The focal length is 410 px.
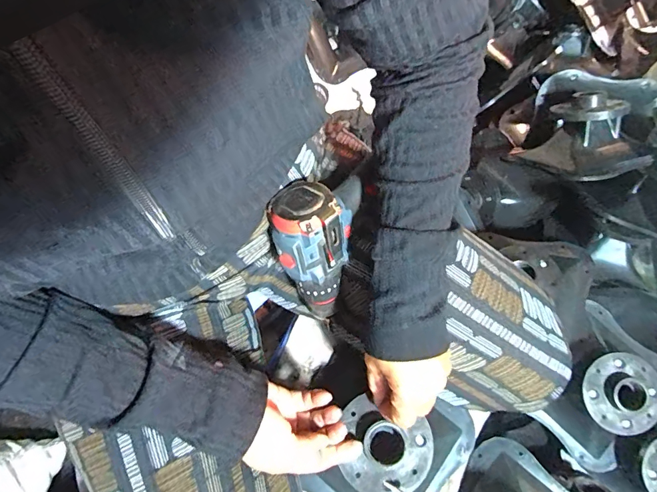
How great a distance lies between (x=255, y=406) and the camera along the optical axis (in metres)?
0.35

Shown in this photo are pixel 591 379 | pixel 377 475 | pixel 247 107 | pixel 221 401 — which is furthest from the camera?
pixel 591 379

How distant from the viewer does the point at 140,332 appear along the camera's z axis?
1.157ft

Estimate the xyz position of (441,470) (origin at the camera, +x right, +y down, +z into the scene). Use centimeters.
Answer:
(12.7, 25.2, 46.4)

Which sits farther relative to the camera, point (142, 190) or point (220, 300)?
point (220, 300)

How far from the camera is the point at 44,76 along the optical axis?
0.15 m

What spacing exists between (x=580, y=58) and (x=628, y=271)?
481 mm

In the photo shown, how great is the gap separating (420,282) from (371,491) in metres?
0.22

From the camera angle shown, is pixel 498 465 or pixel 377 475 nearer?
pixel 377 475

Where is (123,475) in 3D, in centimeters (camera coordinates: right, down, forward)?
(-17.4, 19.5, 35.2)

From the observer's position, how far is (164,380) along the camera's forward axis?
32.3cm

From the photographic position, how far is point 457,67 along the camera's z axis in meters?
0.31

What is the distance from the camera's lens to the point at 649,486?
0.53m

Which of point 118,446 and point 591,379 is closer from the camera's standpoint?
point 118,446

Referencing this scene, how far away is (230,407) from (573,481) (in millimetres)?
494

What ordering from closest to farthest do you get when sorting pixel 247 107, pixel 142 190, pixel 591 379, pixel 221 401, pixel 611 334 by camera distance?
pixel 142 190, pixel 247 107, pixel 221 401, pixel 591 379, pixel 611 334

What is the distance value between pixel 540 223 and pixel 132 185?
2.159ft

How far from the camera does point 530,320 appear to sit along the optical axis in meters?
0.41

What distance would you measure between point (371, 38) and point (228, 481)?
0.38 meters

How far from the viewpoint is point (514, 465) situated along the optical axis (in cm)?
52.4

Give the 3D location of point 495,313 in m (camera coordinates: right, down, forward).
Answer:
(0.162, 0.066, 0.402)

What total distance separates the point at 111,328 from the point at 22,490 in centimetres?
48.8

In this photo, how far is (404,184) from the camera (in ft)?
1.11
